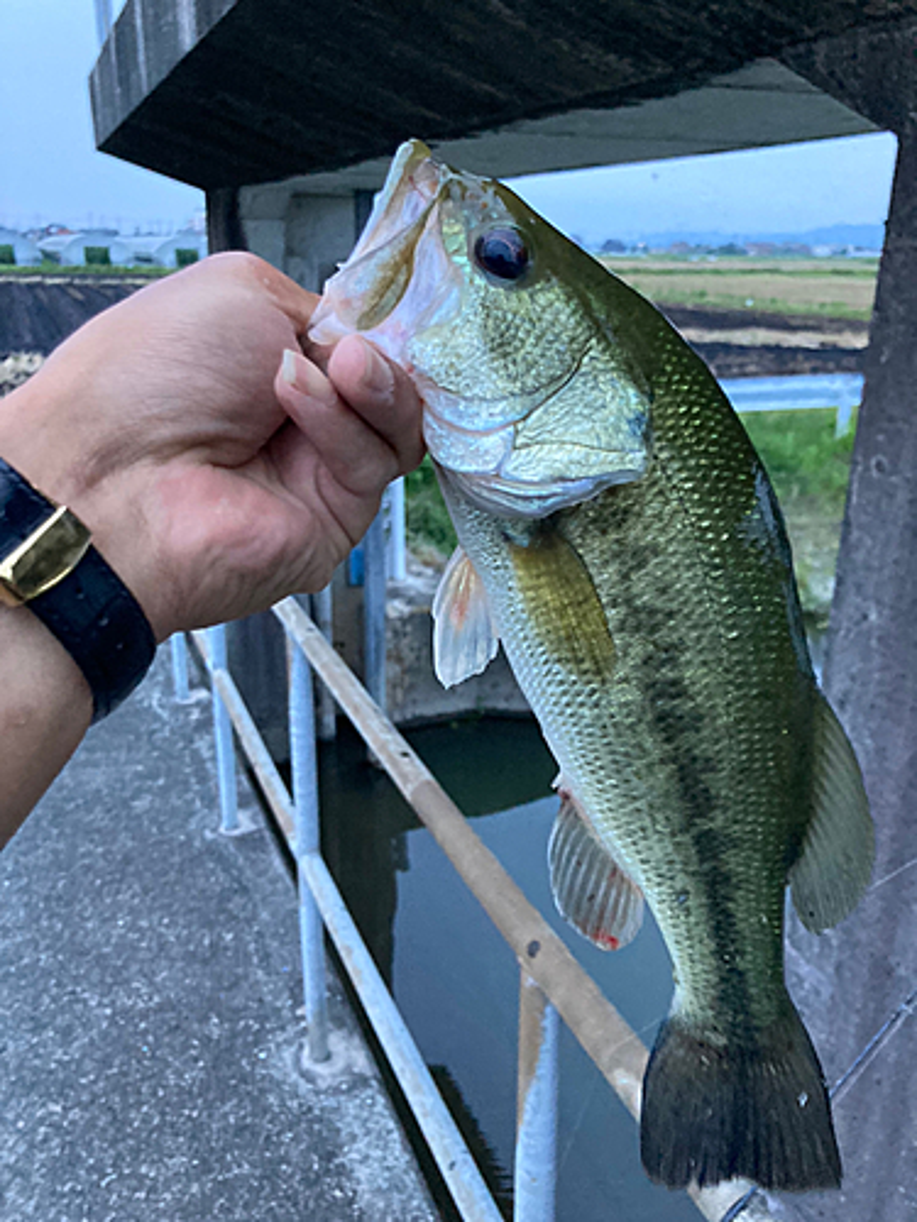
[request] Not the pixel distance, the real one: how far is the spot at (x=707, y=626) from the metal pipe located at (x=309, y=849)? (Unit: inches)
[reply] My estimate is 62.9 inches.
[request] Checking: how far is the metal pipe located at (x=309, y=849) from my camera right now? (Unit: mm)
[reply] 2870 millimeters or so.
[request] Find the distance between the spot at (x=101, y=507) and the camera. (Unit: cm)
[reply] 165.9 centimeters from the camera.
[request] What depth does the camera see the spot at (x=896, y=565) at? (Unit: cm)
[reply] About 192.6 centimeters from the camera.
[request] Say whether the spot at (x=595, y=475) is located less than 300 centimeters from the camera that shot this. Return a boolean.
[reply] true
